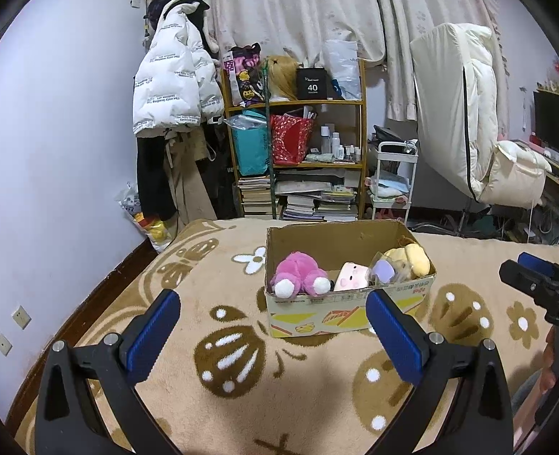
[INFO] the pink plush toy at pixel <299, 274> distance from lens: 24.7 centimeters
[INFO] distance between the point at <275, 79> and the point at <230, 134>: 36.2 centimeters
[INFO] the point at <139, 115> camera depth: 64.7 centimeters
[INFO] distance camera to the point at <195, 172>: 107.5 centimeters
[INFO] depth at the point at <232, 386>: 24.2 centimeters
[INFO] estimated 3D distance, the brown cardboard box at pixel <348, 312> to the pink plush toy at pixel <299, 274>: 9.6 centimeters
